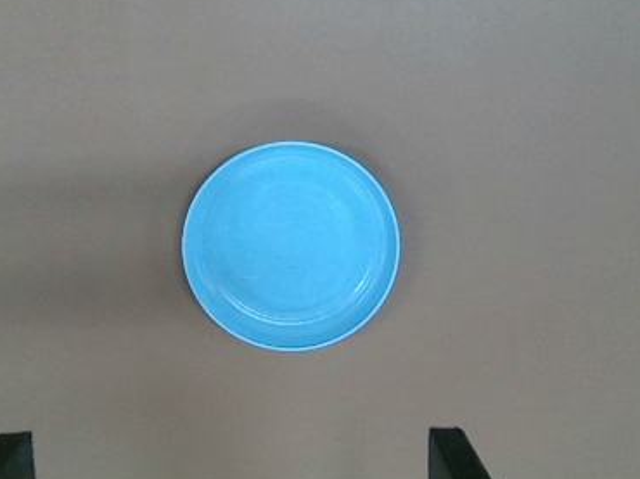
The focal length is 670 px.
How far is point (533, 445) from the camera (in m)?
0.671
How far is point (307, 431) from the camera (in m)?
0.672
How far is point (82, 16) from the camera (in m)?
0.594
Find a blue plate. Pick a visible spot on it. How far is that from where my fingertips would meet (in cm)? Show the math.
Where the fingertips would meet: pixel (231, 441), depth ~ 16.4 cm
Blue plate: pixel (293, 225), depth ~ 62.3 cm
Ahead = object depth - fingertip depth = 62.3 - 16.4 = 45.9 cm
Right of the fingertips ~ 2.7 cm
Down from the fingertips ~ -3.4 cm
Distance = sqrt(ahead**2 + right**2 + down**2) = sqrt(45.9**2 + 2.7**2 + (-3.4)**2) = 46.1 cm
